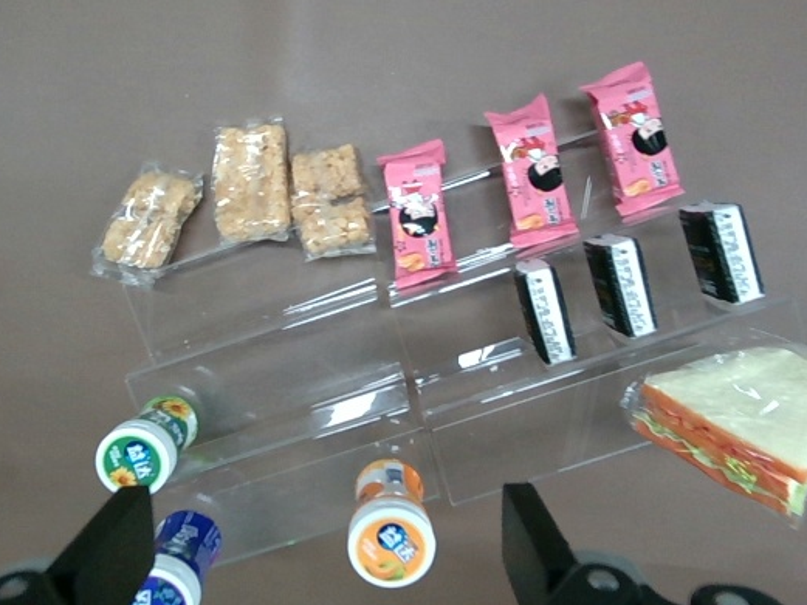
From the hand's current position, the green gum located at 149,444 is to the left.
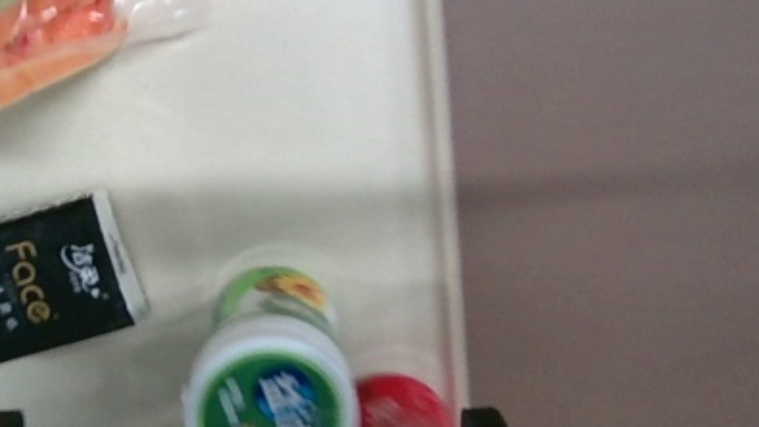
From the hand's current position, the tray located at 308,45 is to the right.
